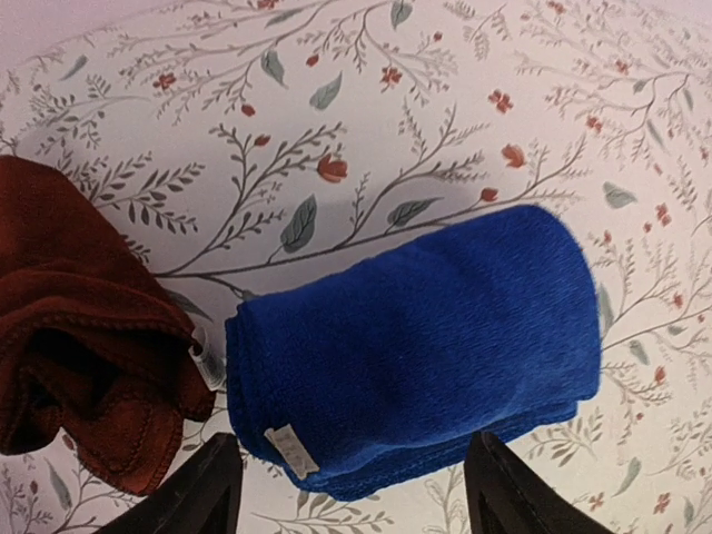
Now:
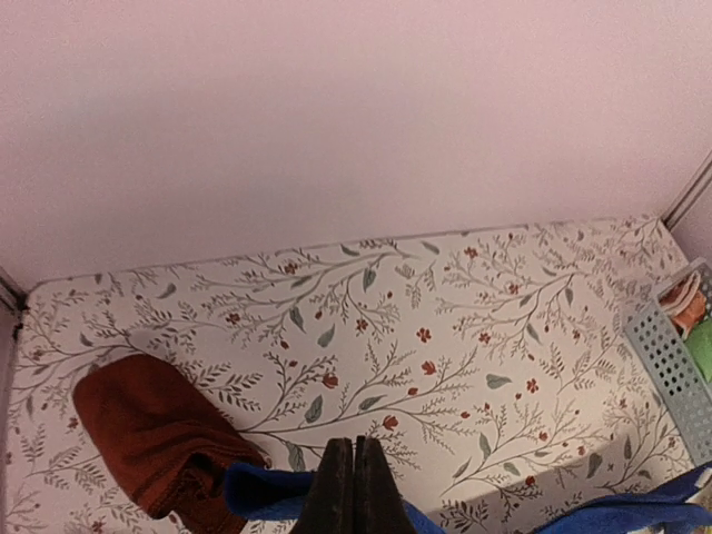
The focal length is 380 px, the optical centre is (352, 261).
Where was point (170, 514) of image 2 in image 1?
[62, 435]
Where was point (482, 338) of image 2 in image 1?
[591, 124]
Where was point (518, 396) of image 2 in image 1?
[648, 228]
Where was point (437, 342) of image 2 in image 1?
[524, 116]
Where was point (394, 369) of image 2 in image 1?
[453, 153]
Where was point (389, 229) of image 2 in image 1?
out of view
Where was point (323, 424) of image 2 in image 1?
[316, 254]
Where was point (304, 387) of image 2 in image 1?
[280, 182]
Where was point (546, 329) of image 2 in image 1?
[670, 135]
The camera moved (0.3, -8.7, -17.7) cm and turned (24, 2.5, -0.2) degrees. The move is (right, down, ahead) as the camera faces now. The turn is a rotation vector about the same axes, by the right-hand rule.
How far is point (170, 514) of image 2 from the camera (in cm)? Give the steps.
Same point in image 1: (62, 435)
Lens distortion: too large to triangulate
Estimated depth: about 27.1 cm
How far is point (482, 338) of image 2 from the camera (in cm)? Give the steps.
Same point in image 1: (591, 124)
Lens distortion: too large to triangulate
Estimated depth: about 41.6 cm
